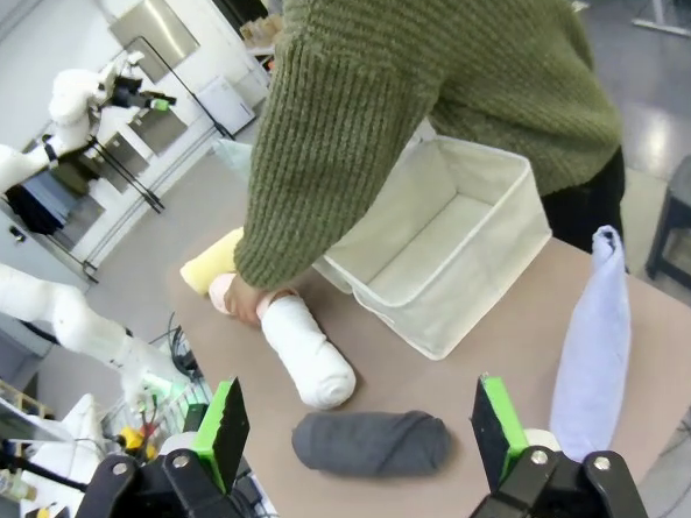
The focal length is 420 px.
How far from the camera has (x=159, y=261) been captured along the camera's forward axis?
3.32 m

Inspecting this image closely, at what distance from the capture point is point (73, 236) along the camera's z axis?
12.531 feet

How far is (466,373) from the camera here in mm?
551

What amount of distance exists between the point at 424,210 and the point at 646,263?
1.15 m

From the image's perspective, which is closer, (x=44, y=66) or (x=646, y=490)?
(x=646, y=490)

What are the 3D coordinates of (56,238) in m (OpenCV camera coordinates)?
(-3.014, -0.245, 3.706)

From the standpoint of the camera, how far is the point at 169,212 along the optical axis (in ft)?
12.64

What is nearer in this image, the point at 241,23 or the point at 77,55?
the point at 77,55

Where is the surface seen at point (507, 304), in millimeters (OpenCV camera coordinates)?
(235, 65, 582)

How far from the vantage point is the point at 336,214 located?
498mm

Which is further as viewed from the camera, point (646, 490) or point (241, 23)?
point (241, 23)

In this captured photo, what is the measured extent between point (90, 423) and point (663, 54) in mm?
3421

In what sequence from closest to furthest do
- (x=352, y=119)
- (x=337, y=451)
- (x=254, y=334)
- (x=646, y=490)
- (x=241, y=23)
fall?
(x=352, y=119), (x=337, y=451), (x=254, y=334), (x=646, y=490), (x=241, y=23)

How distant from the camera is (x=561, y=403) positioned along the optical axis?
414 mm

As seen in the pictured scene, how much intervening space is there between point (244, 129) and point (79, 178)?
1.77m

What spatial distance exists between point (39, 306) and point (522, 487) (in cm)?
107.3

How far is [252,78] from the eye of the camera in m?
4.20

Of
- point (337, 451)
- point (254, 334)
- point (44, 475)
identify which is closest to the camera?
point (337, 451)

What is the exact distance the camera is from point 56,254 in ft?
11.97

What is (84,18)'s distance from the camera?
10.090 feet

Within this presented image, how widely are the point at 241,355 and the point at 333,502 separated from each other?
0.36m

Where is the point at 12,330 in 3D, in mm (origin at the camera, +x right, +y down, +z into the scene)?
(-3625, 731, 3540)

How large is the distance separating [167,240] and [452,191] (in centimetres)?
326.2
